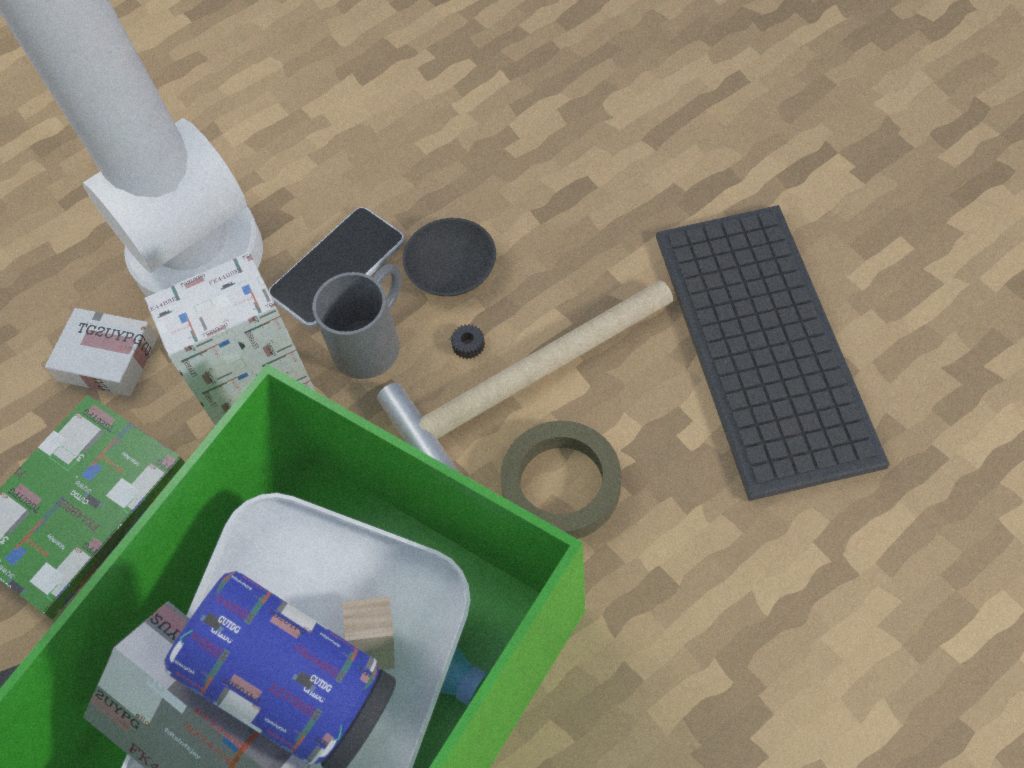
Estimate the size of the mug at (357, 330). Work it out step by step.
Actual size: about 10.4 cm
Opposite edges: (357, 272), (357, 378)
Size in pixels = 378 - 272 = 106 px
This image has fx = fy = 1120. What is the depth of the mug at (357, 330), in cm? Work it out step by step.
Depth = focal length * actual size / size in pixels = 1120 * 10.4 / 106 = 109.9 cm
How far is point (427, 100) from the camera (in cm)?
126.8
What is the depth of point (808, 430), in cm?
102.3
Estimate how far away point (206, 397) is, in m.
1.005
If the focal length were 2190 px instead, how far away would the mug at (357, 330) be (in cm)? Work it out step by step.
Depth = focal length * actual size / size in pixels = 2190 * 10.4 / 106 = 214.9 cm
